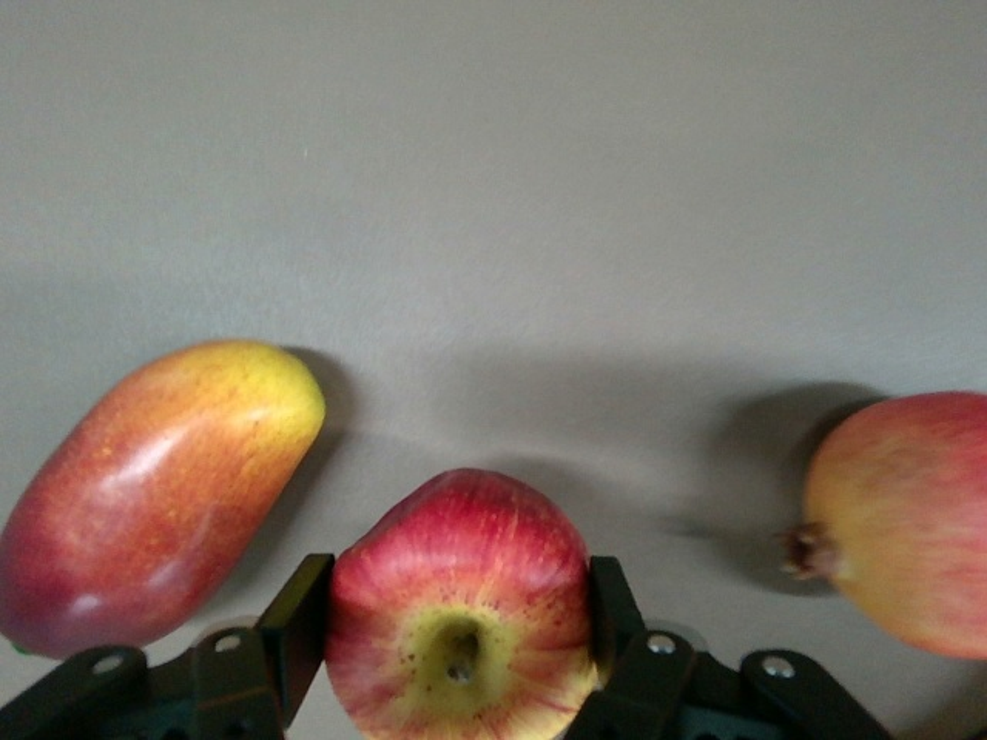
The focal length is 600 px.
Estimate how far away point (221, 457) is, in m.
0.173
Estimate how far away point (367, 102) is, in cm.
21.7
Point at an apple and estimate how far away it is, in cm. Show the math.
Position in the image: (457, 639)
Edge pixels: (330, 604), (588, 604)
Size in the image = 588 - 330 = 258 px
Actual size ≈ 5.9 cm
Depth = focal length · actual size / size in the image = 600 · 5.9 / 258 = 13.7 cm
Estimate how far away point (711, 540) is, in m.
0.212
